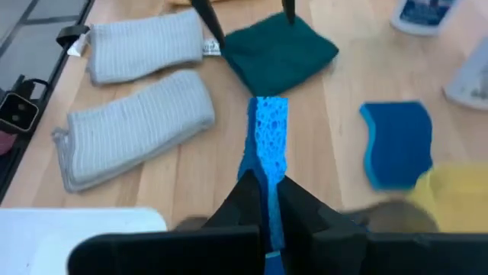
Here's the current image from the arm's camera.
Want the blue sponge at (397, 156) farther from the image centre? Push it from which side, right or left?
Left.
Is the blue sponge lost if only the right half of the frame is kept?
No.
